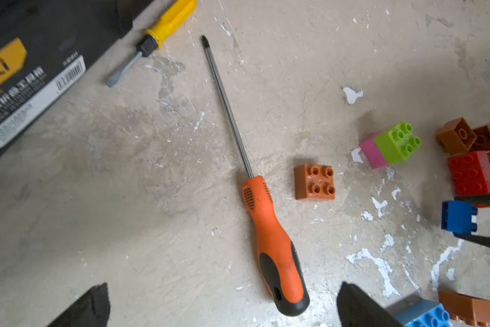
If something is placed just left of the orange-brown brick @ (313, 181) in the picture, is it on the side of the orange-brown brick @ (313, 181) that faces the red brick @ (469, 173)?

no

If a box is put right beside the red brick @ (469, 173) on its left-hand side in the picture, is it horizontally closer to the orange-brown brick @ (313, 181) than the red brick @ (469, 173) is?

yes

